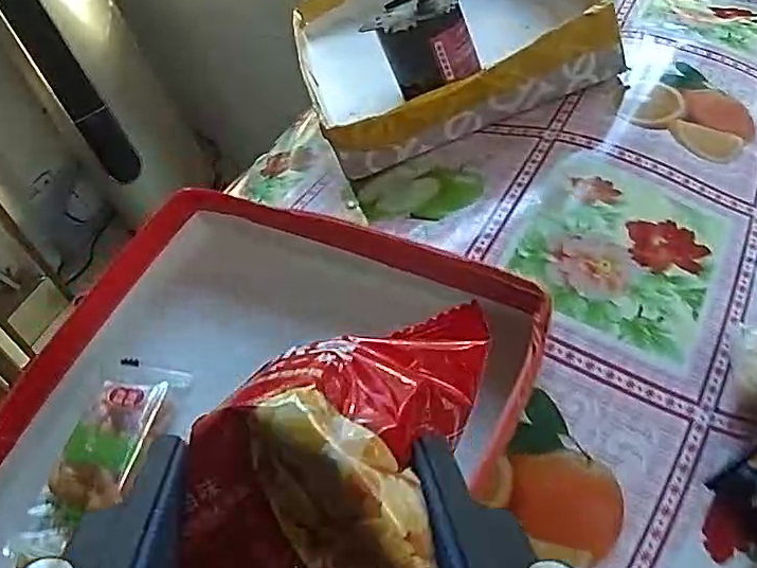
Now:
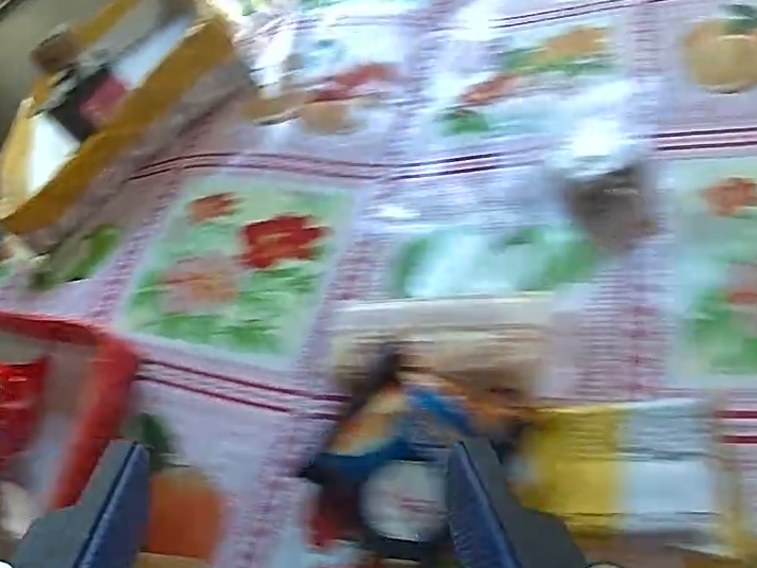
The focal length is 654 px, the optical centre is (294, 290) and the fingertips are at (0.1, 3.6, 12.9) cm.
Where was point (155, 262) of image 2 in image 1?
[537, 228]
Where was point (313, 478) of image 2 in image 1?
[715, 488]
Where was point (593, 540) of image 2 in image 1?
out of view
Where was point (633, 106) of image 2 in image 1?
out of view
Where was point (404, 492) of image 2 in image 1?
out of view
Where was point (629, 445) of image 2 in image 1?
out of view
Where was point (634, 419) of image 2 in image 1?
out of view
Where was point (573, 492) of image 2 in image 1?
out of view
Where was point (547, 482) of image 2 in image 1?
out of view
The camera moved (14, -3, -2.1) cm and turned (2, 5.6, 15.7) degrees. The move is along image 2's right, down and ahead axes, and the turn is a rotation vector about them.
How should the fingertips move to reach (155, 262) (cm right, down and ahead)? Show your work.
Match in image 1: (537, 228)
Lens distortion: small
Corrected for the turn = (537, 228) rotated by (-2, -5.6, -15.7) degrees = (445, 199)
Parallax in x = 445 - 155 = 290 px
Pixels from centre = 445 - 294 = 151 px
Depth = (focal length * move right - pixels from centre * move ahead) / parallax = (654 * 14 - 151 * (-2.1)) / 290 = (9156 - (-317.1)) / 290 = 9473.1 / 290 = 32.7 cm
Right of the camera = (x - centre x) * depth / focal length = (155 - 294) * 32.7 / 654 = -7.0 cm
Down from the camera = (y - centre y) * depth / focal length = (262 - 290) * 32.7 / 654 = -1.4 cm
Offset = (right, down, depth) - fingertips = (-7.0, -1.4, 32.7) - (0.1, 3.6, 12.9) = (-7.1, -5.0, 19.8) cm
Between the fingers? no
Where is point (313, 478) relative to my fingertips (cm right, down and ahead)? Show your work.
Match in image 1: (715, 488)
Lens distortion: too large to triangulate
Depth by eye: about 21.6 cm
Right of the camera: about 0.6 cm
Down from the camera: about 6.4 cm
Offset = (right, down, depth) - fingertips = (0.6, 6.4, 21.6) - (0.1, 3.6, 12.9) = (0.5, 2.8, 8.7) cm
Between the fingers? no
